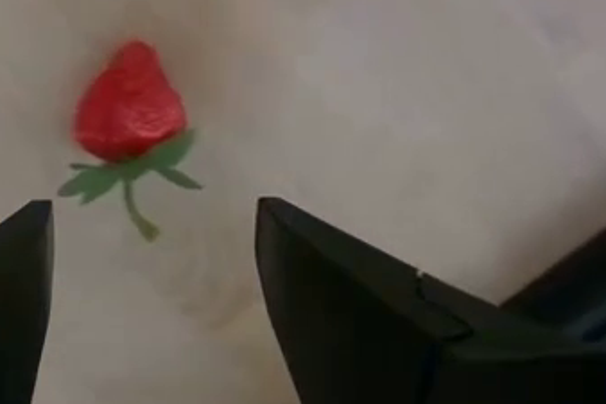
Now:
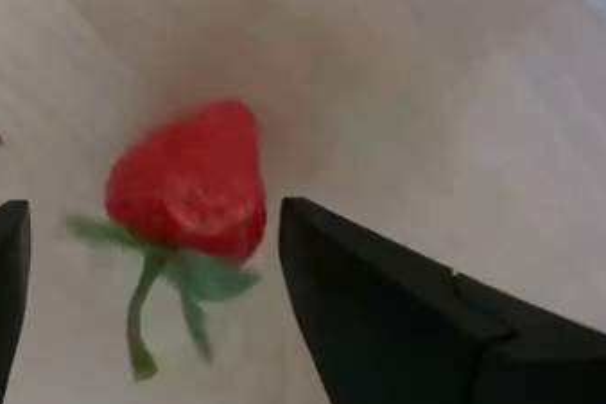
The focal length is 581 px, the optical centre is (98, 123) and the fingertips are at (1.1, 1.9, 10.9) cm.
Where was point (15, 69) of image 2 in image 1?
out of view
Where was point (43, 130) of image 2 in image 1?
[6, 75]
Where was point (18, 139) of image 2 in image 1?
out of view
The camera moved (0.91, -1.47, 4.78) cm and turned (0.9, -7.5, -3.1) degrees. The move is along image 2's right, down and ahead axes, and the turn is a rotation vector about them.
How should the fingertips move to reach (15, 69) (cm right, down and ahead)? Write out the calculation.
In image 1: out of view, so can't triangulate
Depth by eye ~ 13.4 cm
Right of the camera = (x - centre x) * depth / focal length = (15 - 98) * 13.4 / 581 = -1.9 cm
Down from the camera = (y - centre y) * depth / focal length = (69 - 123) * 13.4 / 581 = -1.2 cm
Offset = (right, down, depth) - fingertips = (-1.9, -1.2, 13.4) - (1.1, 1.9, 10.9) = (-3.0, -3.1, 2.5) cm
Between the fingers? no
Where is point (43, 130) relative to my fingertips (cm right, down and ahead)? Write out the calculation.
In image 1: (6, 75)
Lens distortion: small
Without the rotation = (6, 75) rotated by (-0.9, 7.5, 3.1) degrees = (85, 82)
Shift in y = 82 - 130 = -48 px
Pixels from centre = 82 - 123 = -41 px
Depth = (focal length * move down - pixels from centre * move ahead) / shift = (581 * (-1.47) - (-41) * 4.78) / (-48) = (-854.07 - (-195.98)) / (-48) = -658.09 / (-48) = 13.7 cm
Right of the camera = (x - centre x) * depth / focal length = (43 - 98) * 13.7 / 581 = -1.3 cm
Down from the camera = (y - centre y) * depth / focal length = (130 - 123) * 13.7 / 581 = 0.2 cm
Offset = (right, down, depth) - fingertips = (-1.3, 0.2, 13.7) - (1.1, 1.9, 10.9) = (-2.4, -1.7, 2.8) cm
Between the fingers? no
